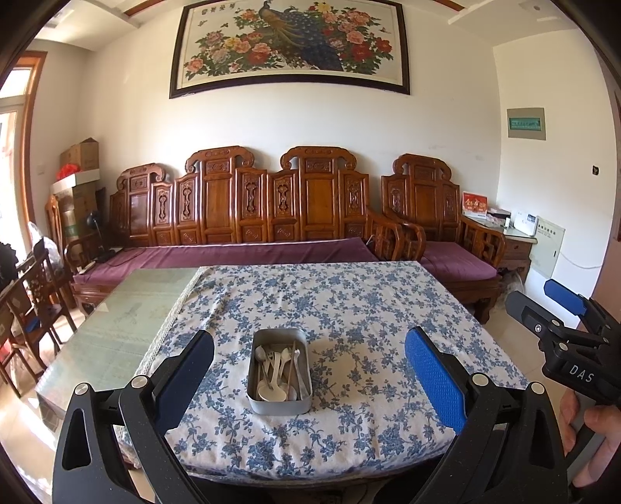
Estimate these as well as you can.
Operator: Distance from point (207, 216) to point (360, 372)? (in meters) No need to be exact.
Robot: 1.5
Operator: Distance from point (439, 293) to point (133, 179)? (in meters) No need to be exact.
Robot: 2.2
Operator: Distance from point (394, 95) to point (325, 299)? (in meters) No need to be exact.
Robot: 1.6
Operator: How far off is point (439, 293) from whoever took this picture? (in meters) No need to be exact.
Robot: 0.8
Operator: Who's farther from the camera here, point (360, 372) or point (325, 299)?
Robot: point (325, 299)
Operator: Are the camera and point (332, 253) separated by more than 0.9 meters? True or false?
Robot: true
Operator: 0.87 meters — is point (207, 216) closer than that to the camera? True or false?
Robot: false
